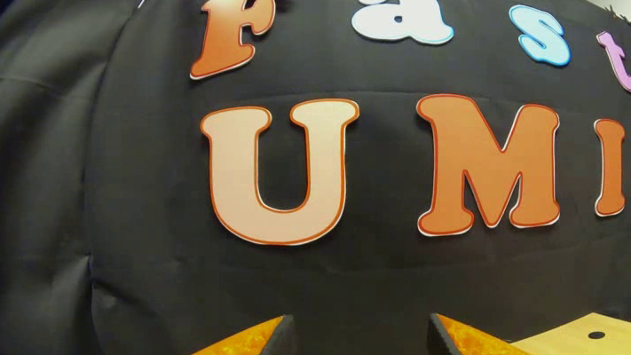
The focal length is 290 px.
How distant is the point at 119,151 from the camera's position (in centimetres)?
52.6

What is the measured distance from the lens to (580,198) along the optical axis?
0.474 metres

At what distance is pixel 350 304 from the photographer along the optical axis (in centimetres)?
50.4

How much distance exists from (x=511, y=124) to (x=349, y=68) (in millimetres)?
366

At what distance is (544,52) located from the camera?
1.601 ft

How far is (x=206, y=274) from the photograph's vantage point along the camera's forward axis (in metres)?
0.529

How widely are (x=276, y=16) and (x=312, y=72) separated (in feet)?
0.664

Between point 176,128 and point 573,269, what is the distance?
1.040m

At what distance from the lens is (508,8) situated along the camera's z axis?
1.665 feet

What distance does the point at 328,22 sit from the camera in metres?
0.541

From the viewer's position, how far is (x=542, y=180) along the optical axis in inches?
18.76

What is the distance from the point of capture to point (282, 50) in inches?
21.22

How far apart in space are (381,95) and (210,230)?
0.446 meters

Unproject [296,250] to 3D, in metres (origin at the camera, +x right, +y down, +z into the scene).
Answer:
(-0.038, 0.154, 0.514)

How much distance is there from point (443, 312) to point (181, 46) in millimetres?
903

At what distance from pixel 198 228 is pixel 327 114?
361 millimetres

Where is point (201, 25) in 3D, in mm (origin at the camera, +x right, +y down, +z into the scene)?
(-296, -423, 564)

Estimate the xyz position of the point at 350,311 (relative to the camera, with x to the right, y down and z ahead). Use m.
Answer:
(0.061, 0.303, 0.503)
